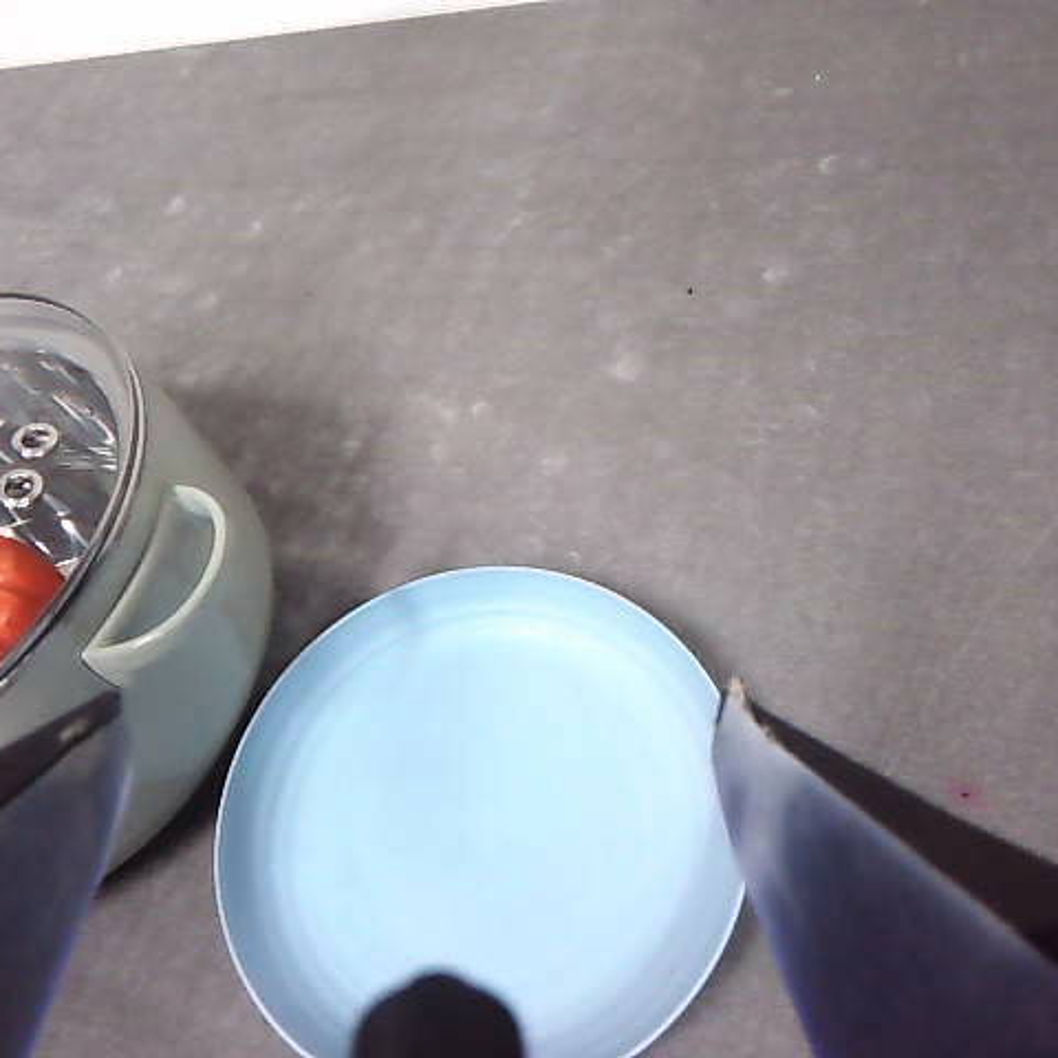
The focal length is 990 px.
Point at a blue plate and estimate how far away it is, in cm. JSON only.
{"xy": [472, 794], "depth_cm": 38.4}
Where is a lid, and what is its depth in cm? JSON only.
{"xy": [1, 397], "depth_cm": 44.9}
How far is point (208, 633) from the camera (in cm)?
37.6
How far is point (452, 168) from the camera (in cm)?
61.5
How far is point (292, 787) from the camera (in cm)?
40.6
